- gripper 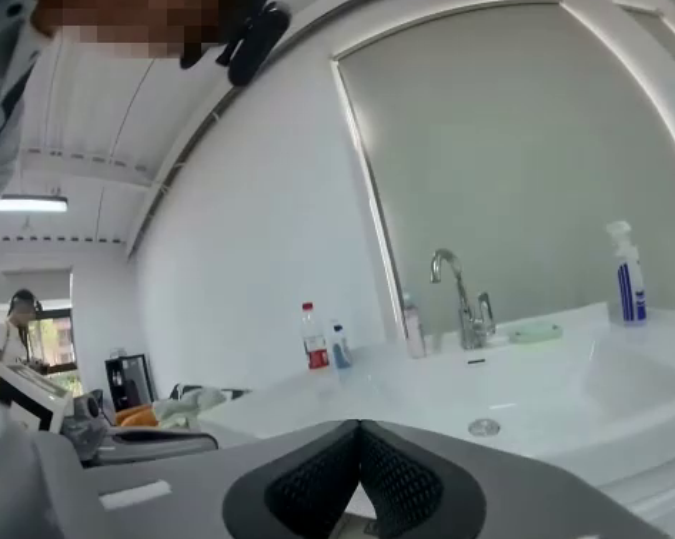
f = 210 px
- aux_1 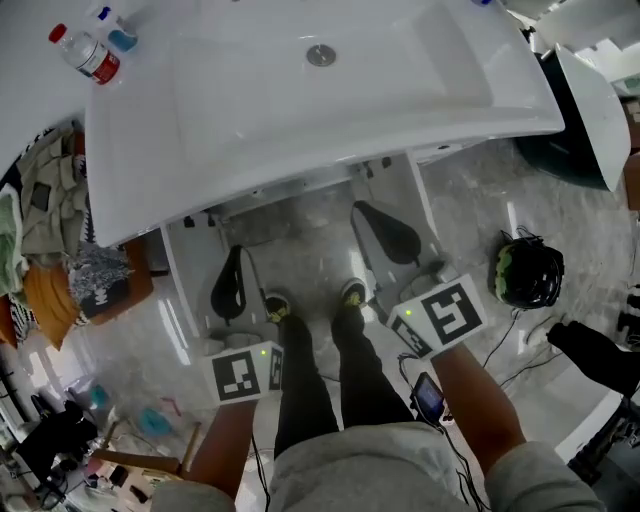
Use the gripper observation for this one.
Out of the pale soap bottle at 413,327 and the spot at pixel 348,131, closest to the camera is the pale soap bottle at 413,327.
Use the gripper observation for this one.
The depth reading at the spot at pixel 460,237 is 725 mm.
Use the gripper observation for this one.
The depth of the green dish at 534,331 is 369 mm.
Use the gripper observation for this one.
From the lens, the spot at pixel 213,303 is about 1265 mm away.
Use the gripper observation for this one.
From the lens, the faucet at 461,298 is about 487 mm away.
